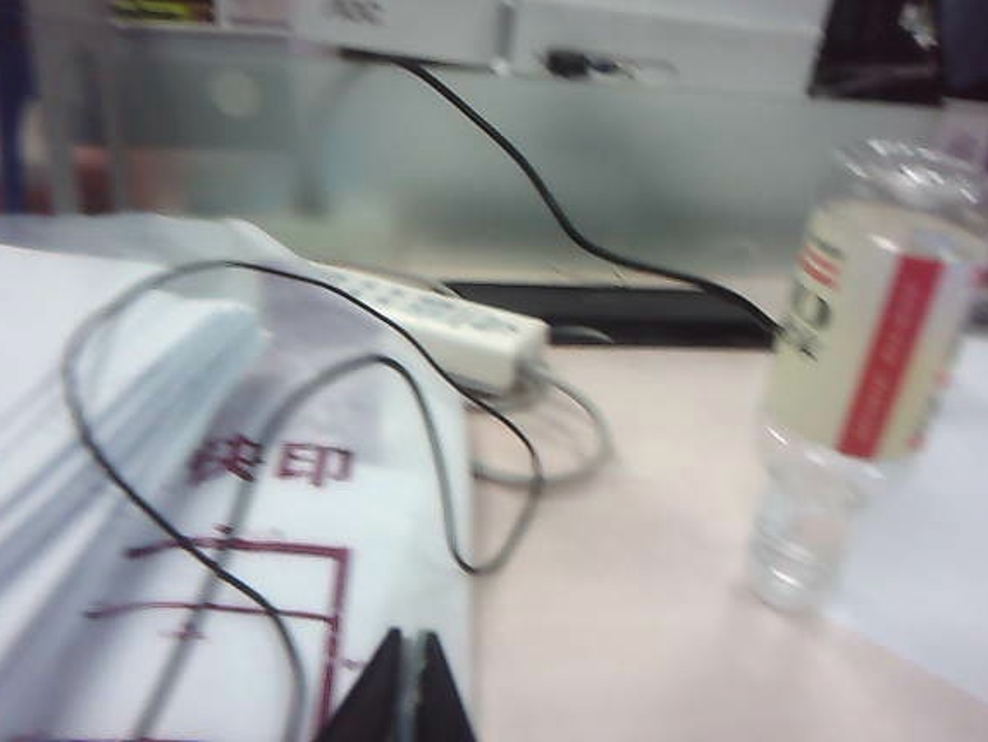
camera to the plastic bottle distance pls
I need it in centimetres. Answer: 27.3
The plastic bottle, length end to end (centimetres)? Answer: 20.4
